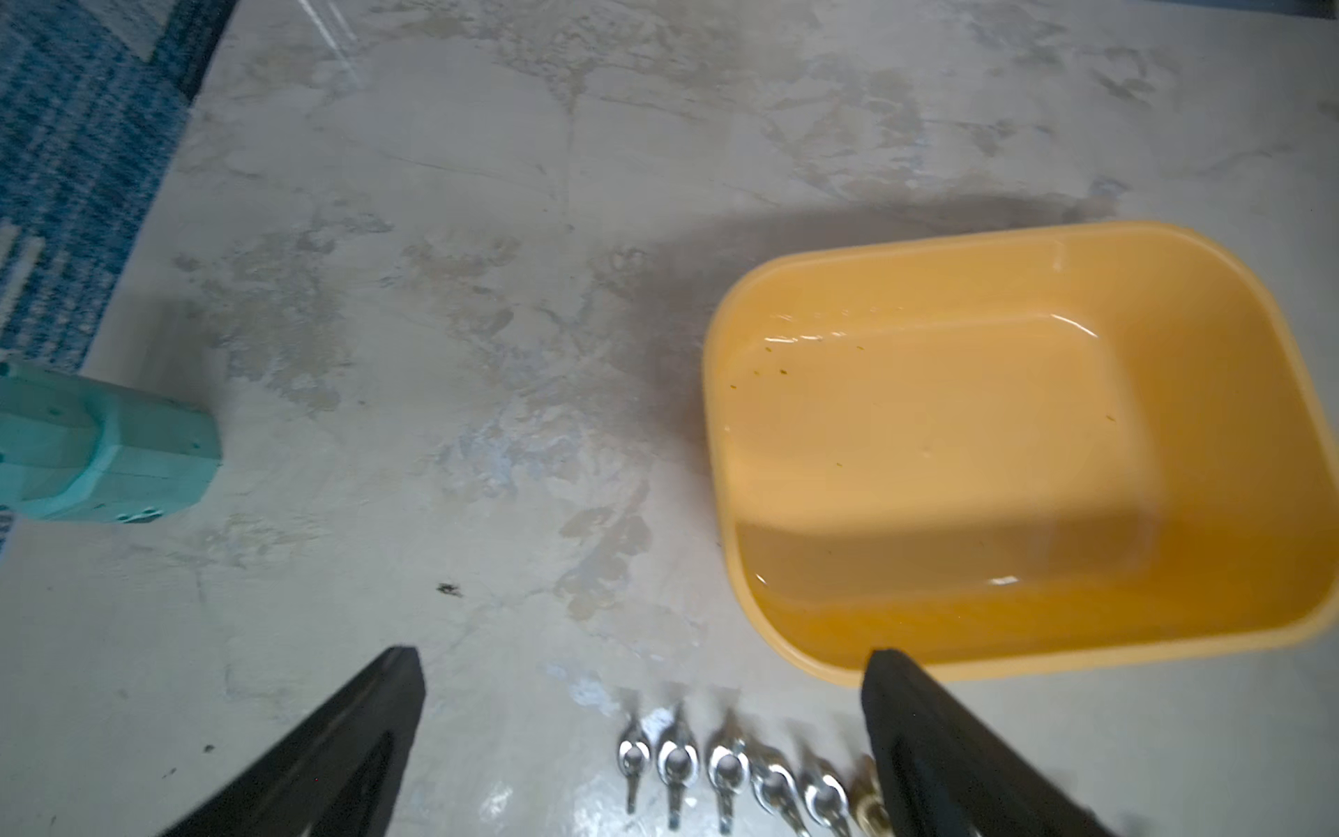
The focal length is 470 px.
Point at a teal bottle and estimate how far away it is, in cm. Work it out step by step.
Location: (109, 441)
Opposite edges: (106, 522), (112, 384)
Span in the image = sqrt((112 - 106)^2 + (522 - 384)^2) = 138 px
Actual span ≈ 6.2 cm
Depth = focal length * actual span / span in the image = 470 * 6.2 / 138 = 21.1 cm
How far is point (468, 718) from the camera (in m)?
0.227
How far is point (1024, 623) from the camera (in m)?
0.215
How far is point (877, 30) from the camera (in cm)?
30.9
